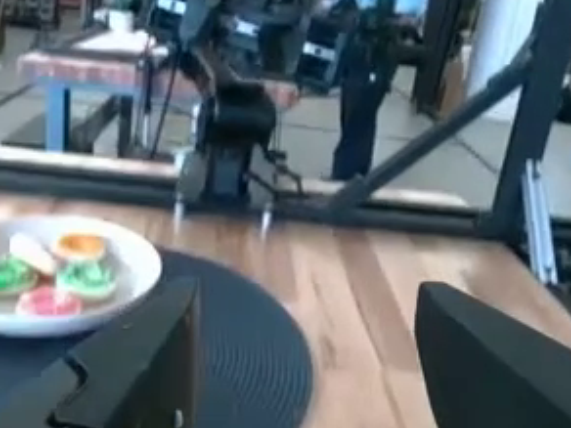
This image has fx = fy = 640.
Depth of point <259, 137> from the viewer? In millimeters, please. 772 millimeters
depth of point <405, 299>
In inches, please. 25 inches
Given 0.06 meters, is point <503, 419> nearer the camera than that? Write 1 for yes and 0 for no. 0
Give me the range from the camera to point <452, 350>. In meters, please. 0.09 meters
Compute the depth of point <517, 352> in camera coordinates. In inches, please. 3 inches
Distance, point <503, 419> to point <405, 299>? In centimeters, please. 58 centimeters
